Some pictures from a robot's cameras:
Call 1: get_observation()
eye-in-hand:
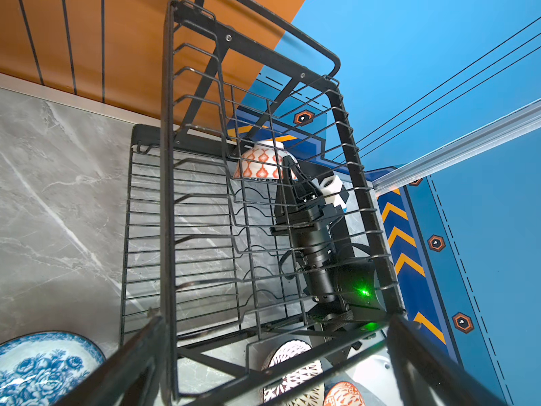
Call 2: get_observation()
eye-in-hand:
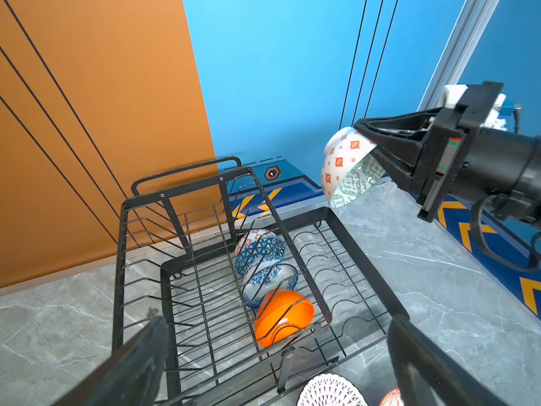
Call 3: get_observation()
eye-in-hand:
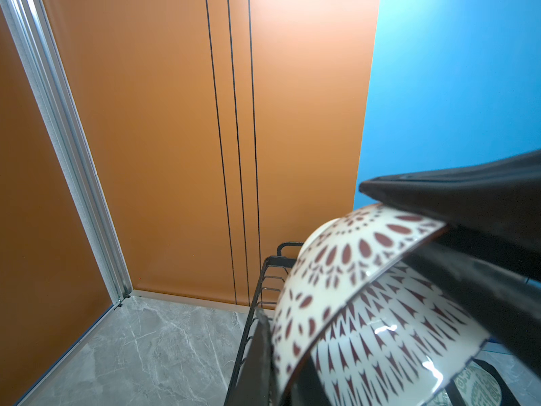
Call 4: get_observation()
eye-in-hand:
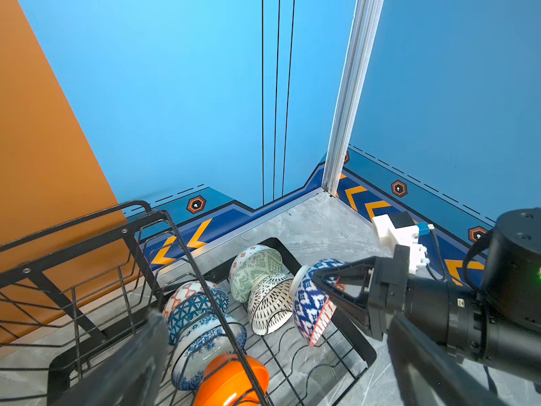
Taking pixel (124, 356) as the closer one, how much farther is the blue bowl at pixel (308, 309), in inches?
The range offset of the blue bowl at pixel (308, 309) beyond pixel (124, 356) is 7.9 inches.
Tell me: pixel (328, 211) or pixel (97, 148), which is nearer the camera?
The nearer to the camera, of pixel (328, 211) and pixel (97, 148), is pixel (97, 148).
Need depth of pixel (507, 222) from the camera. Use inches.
The z-distance from the camera to pixel (507, 222) is 6.1 inches.
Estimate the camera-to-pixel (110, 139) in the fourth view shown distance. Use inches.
Along the camera's viewing axis, pixel (110, 139) in the fourth view shown is 14.7 inches out.
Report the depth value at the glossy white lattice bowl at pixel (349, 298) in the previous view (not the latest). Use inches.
The distance between the lens and the glossy white lattice bowl at pixel (349, 298) in the previous view (not the latest) is 2.2 inches.
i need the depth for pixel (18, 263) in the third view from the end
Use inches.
From where the picture was taken, pixel (18, 263) in the third view from the end is about 20.8 inches away.
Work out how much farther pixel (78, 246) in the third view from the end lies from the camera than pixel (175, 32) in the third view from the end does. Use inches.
The camera's distance to pixel (78, 246) in the third view from the end is greater than its distance to pixel (175, 32) in the third view from the end by 7.9 inches.
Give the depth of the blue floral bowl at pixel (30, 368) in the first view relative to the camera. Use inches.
Looking through the camera, the blue floral bowl at pixel (30, 368) in the first view is about 9.6 inches away.
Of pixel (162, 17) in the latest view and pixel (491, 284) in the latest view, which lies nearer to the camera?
Comparing how far pixel (162, 17) in the latest view and pixel (491, 284) in the latest view are from the camera, the nearer is pixel (491, 284) in the latest view.
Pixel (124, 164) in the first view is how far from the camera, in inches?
Pixel (124, 164) in the first view appears at a camera distance of 14.2 inches.
